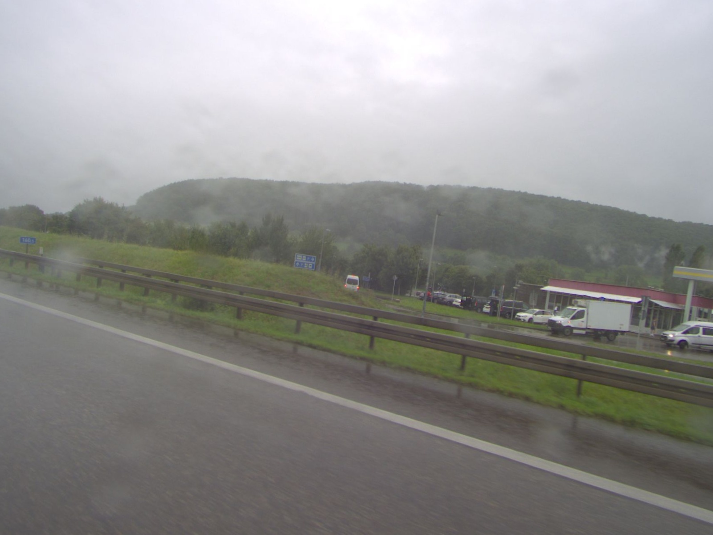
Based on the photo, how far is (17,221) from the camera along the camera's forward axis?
17.4 meters

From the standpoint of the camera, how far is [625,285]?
47.2 meters

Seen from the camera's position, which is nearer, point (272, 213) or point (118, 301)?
point (118, 301)

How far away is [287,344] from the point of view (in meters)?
9.53

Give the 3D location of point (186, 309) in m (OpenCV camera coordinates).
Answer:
(-4.62, 1.10, 11.94)

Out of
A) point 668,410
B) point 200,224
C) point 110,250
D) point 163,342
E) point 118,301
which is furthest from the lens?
point 200,224

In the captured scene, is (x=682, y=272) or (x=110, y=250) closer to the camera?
(x=110, y=250)

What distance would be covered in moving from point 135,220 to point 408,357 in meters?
77.2

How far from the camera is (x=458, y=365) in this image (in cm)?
868

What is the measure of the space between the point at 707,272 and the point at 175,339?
171 feet

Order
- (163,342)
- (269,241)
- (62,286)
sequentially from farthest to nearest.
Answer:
(269,241) → (62,286) → (163,342)

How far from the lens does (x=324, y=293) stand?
49.0 ft

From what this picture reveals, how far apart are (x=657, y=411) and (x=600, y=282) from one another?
4727 cm

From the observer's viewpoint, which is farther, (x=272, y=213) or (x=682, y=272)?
(x=272, y=213)

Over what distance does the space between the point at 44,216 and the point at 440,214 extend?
61.0 ft

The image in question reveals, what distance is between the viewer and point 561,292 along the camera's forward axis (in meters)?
54.4

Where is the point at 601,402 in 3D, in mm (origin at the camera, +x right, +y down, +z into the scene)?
(3971, 2111, 7080)

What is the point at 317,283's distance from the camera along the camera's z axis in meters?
15.4

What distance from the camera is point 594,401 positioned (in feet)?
23.5

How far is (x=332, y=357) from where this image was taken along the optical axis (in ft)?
29.3

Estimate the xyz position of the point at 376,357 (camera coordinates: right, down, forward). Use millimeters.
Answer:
(391, 1696, 8524)

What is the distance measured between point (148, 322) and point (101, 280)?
7.04 metres

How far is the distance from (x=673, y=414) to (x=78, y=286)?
1603cm
